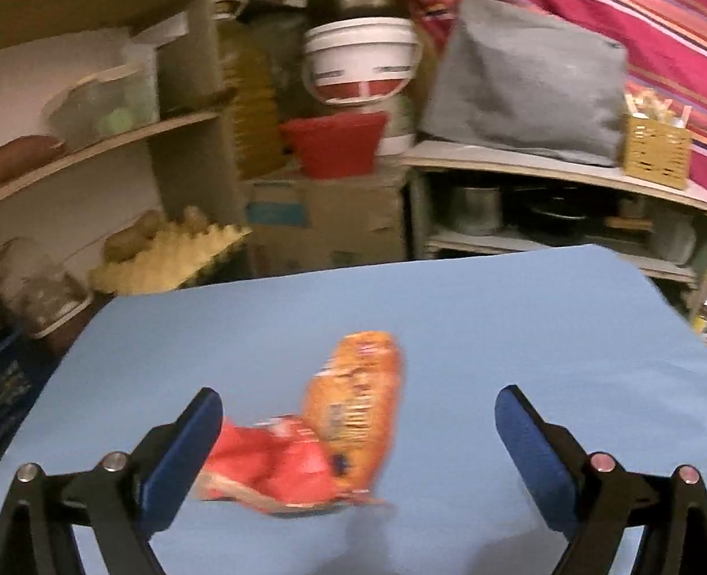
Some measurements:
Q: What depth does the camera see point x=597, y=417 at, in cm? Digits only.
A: 20
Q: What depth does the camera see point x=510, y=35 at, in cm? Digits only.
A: 56
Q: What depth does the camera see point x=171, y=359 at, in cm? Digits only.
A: 31
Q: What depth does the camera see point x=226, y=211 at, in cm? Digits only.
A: 73
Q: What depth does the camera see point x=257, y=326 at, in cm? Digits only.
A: 34
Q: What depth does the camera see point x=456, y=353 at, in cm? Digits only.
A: 29
